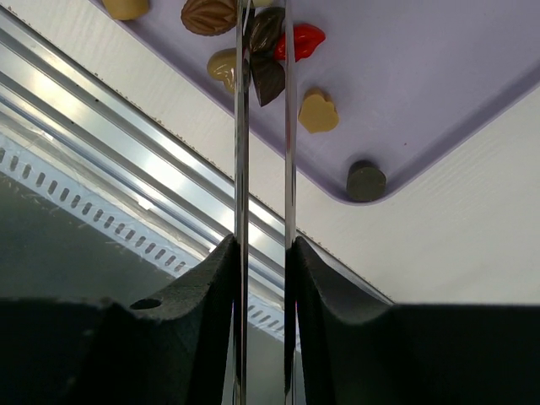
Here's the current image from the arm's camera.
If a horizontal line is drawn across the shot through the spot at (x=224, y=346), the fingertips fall above it.
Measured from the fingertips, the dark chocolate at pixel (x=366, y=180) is 116 mm away.
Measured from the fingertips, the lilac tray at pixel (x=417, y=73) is 147 mm away.
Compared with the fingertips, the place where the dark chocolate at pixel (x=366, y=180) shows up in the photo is higher.
